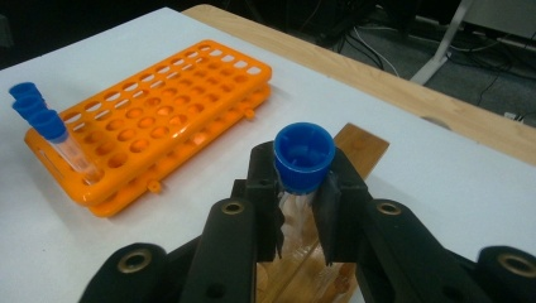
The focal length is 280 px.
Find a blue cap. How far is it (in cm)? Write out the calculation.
Location: (304, 145)
Endpoints: (304, 123), (304, 193)
Apparent span = 193 − 123 = 70 px
Physical span ≈ 2.2 cm
Distance from the camera = focal length × physical span / apparent span = 280 × 2.2 / 70 = 8.8 cm
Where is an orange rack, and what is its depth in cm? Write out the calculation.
Location: (148, 123)
Endpoints: (55, 179), (269, 70)
Apparent span = √((269 − 55)² + (179 − 70)²) = 240 px
Physical span ≈ 23.8 cm
Distance from the camera = focal length × physical span / apparent span = 280 × 23.8 / 240 = 27.8 cm
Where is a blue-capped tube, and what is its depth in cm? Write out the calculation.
Location: (46, 121)
Endpoints: (59, 153), (74, 139)
Apparent span = √((74 − 59)² + (153 − 139)²) = 21 px
Physical span ≈ 1.4 cm
Distance from the camera = focal length × physical span / apparent span = 280 × 1.4 / 21 = 18.7 cm
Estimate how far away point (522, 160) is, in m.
0.31
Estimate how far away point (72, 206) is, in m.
0.27
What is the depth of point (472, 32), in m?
1.72
